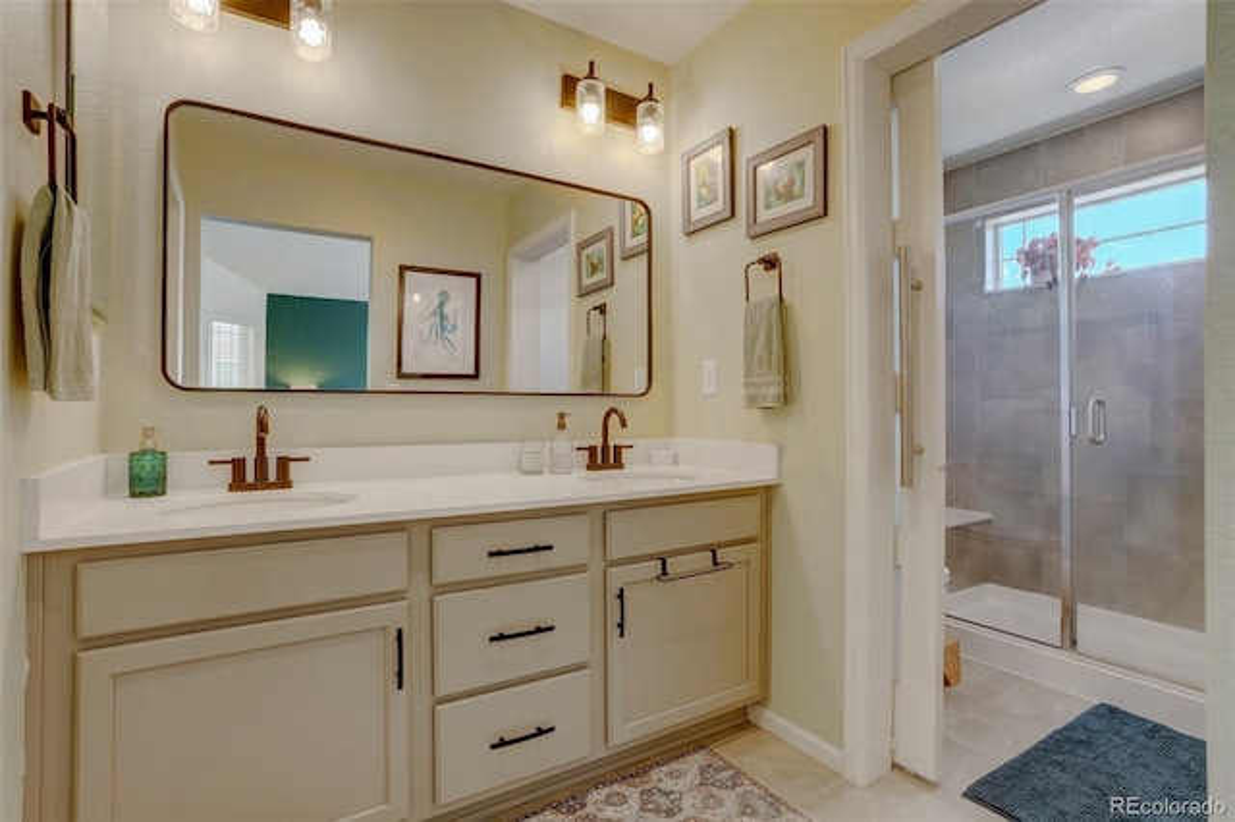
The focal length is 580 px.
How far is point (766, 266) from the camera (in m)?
1.941
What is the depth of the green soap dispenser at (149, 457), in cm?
147.9
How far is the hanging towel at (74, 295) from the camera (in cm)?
100.4
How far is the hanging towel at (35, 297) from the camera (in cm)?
96.2
